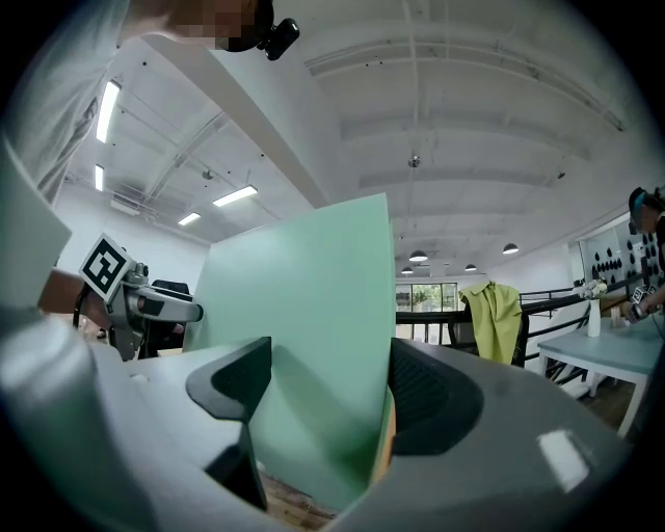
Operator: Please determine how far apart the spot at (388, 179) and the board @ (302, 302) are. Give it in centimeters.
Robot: 382.7 cm.
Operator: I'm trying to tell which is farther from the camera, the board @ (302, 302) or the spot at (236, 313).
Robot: The spot at (236, 313).
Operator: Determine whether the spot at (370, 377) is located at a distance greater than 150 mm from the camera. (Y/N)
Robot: N.
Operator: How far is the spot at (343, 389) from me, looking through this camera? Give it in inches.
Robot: 2.8 in.
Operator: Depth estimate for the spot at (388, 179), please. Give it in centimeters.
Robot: 316.8 cm.
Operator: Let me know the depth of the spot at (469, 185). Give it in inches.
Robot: 111.0 in.
